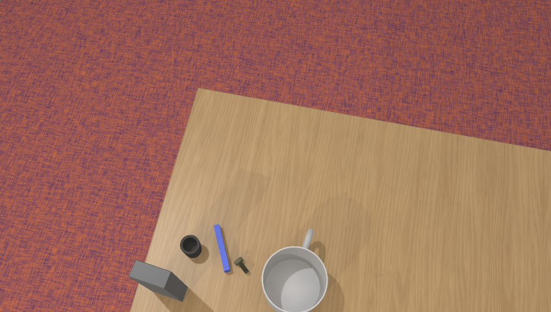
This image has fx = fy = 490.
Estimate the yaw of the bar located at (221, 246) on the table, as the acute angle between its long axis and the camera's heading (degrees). 16
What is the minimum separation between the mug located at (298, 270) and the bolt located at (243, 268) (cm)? 2.8
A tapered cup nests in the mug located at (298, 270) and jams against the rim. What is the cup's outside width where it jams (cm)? 9.2
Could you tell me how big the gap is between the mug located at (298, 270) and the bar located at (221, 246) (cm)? 5.7
